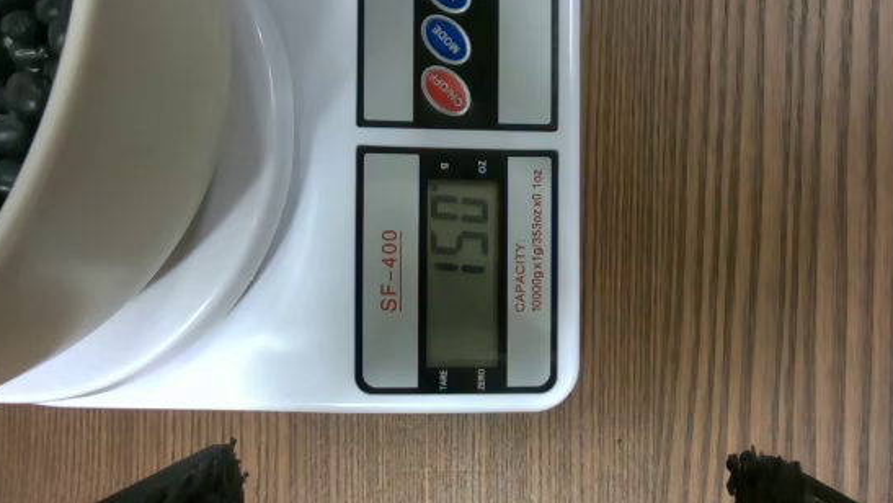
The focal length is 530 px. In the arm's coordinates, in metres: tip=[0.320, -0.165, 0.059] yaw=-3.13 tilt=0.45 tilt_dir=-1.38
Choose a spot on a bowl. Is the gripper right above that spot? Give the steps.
Bowl: at (119, 164)
Going straight down, the gripper lands at: (514, 408)
Offset right in the picture ≈ -0.053 m
Offset up in the picture ≈ 0.052 m
Picture right, in the arm's axes = (cos(yaw), sin(yaw)) = (cos(-3.13), sin(-3.13)) = (-1.000, -0.012)
Picture up, in the arm's axes = (-sin(yaw), cos(yaw)) = (0.012, -1.000)
Move = offset right × picture right + offset up × picture up = -0.053 × (-1.000, -0.012) + 0.052 × (0.012, -1.000) = (0.054, -0.051) m
Goal = tip + move = (0.320, -0.165) + (0.054, -0.051) = (0.374, -0.216) m
Length of the move = √(0.054² + (-0.051)²) = 0.074 m
Lined up (within 0.02 m)? 0.074 ≥ 0.02, so no
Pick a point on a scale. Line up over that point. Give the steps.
Scale: at (363, 289)
Going straight down, the gripper lands at: (514, 408)
Offset right in the picture ≈ -0.042 m
Offset up in the picture ≈ 0.032 m
Picture right, in the arm's axes = (cos(yaw), sin(yaw)) = (cos(-3.13), sin(-3.13)) = (-1.000, -0.012)
Picture up, in the arm's axes = (-sin(yaw), cos(yaw)) = (0.012, -1.000)
Move = offset right × picture right + offset up × picture up = -0.042 × (-1.000, -0.012) + 0.032 × (0.012, -1.000) = (0.042, -0.031) m
Goal = tip + move = (0.320, -0.165) + (0.042, -0.031) = (0.362, -0.196) m
Length of the move = √(0.042² + (-0.031)²) = 0.052 m
Lined up already (within 0.02 m)? 0.052 ≥ 0.02, so no
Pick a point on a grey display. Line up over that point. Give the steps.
Grey display: at (464, 249)
Going straight down, the gripper lands at: (514, 408)
Offset right in the picture ≈ -0.014 m
Offset up in the picture ≈ 0.044 m
Picture right, in the arm's axes = (cos(yaw), sin(yaw)) = (cos(-3.13), sin(-3.13)) = (-1.000, -0.012)
Picture up, in the arm's axes = (-sin(yaw), cos(yaw)) = (0.012, -1.000)
Move = offset right × picture right + offset up × picture up = -0.014 × (-1.000, -0.012) + 0.044 × (0.012, -1.000) = (0.015, -0.044) m
Goal = tip + move = (0.320, -0.165) + (0.015, -0.044) = (0.335, -0.209) m
Length of the move = √(0.015² + (-0.044)²) = 0.046 m
Lined up already (within 0.02 m)? 0.046 ≥ 0.02, so no
